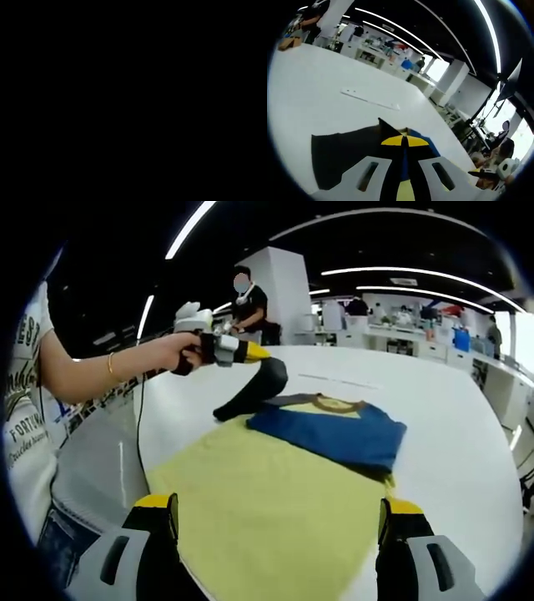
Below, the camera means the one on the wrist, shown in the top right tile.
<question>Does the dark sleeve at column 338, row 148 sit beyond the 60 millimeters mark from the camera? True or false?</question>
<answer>true</answer>
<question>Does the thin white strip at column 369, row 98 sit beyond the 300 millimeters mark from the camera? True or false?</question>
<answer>true</answer>
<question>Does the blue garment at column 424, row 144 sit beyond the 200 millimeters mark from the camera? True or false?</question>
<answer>false</answer>
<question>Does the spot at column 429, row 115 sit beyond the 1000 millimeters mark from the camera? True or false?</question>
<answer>false</answer>
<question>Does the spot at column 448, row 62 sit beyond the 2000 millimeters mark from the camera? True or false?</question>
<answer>true</answer>
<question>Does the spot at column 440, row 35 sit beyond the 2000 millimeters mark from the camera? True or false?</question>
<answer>true</answer>
